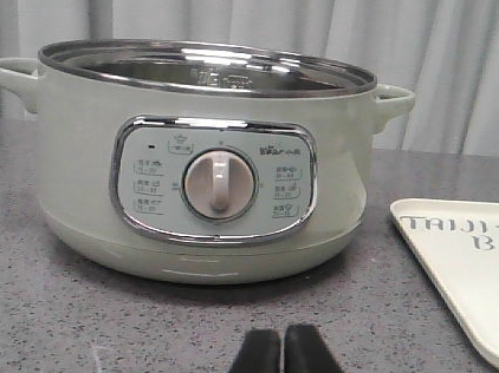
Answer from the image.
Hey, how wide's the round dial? 3.9 centimetres.
